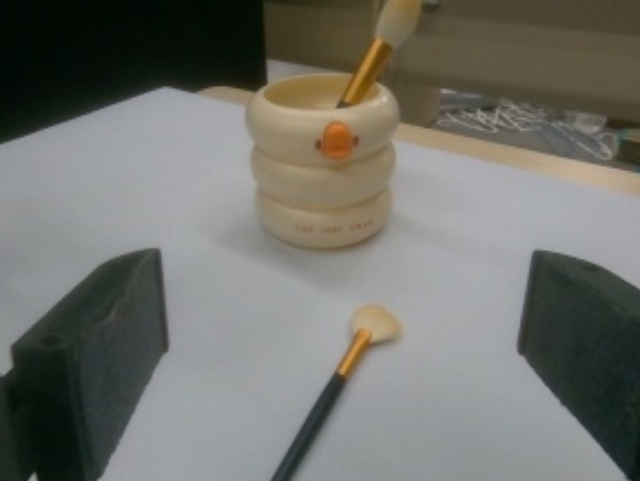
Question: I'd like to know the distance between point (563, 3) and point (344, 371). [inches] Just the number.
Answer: 60.0

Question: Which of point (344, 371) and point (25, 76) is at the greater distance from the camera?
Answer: point (25, 76)

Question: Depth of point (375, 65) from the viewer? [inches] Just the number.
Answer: 12.9

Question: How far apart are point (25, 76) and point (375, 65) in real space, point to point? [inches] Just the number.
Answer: 17.3

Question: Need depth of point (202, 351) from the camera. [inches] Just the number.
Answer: 10.3

